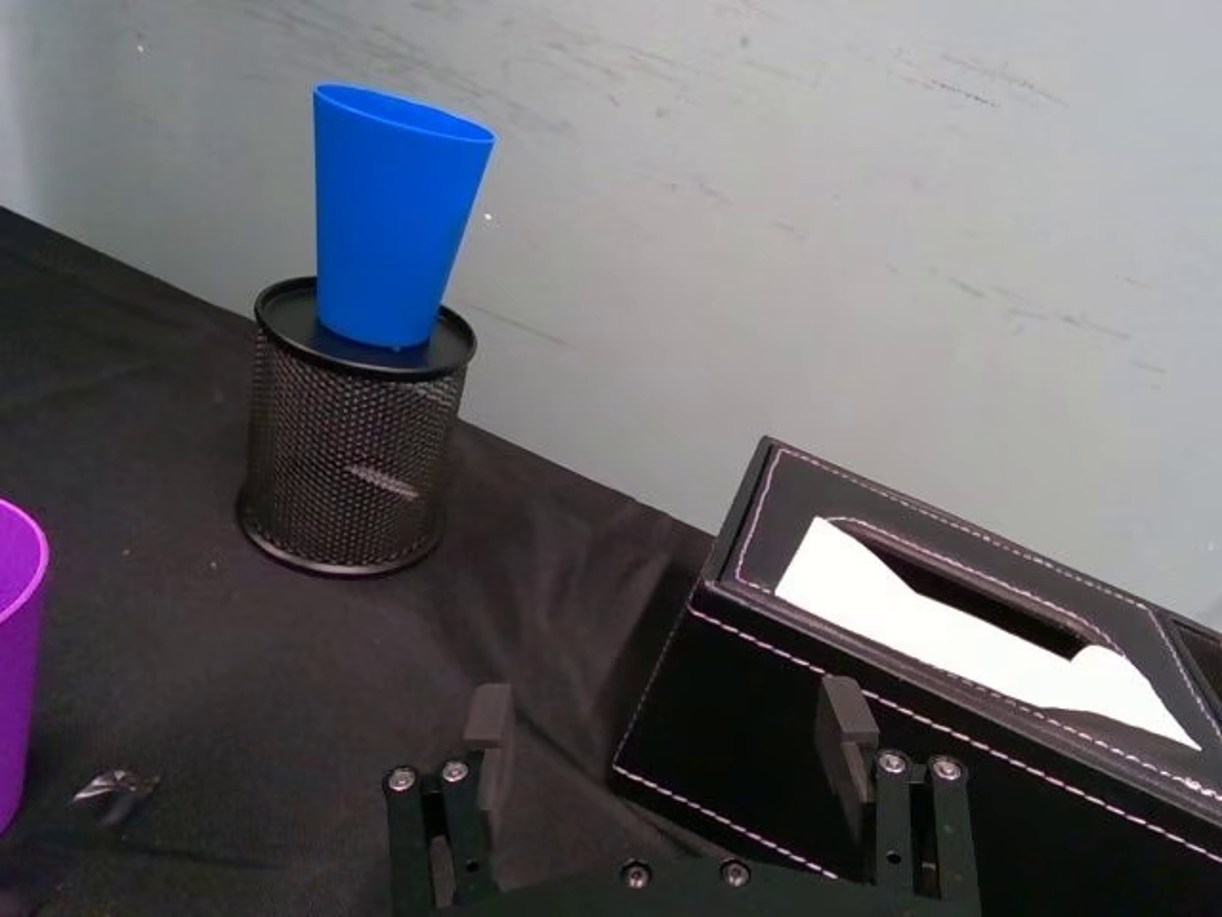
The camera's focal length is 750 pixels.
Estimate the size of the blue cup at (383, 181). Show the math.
True size ≈ 9.4 cm
Endpoints: (334, 330), (410, 100)
Size in the image = √((410 − 334)² + (330 − 100)²) = 242 px
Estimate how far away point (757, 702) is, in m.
0.222
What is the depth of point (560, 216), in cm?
69.4
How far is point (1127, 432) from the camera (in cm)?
62.0
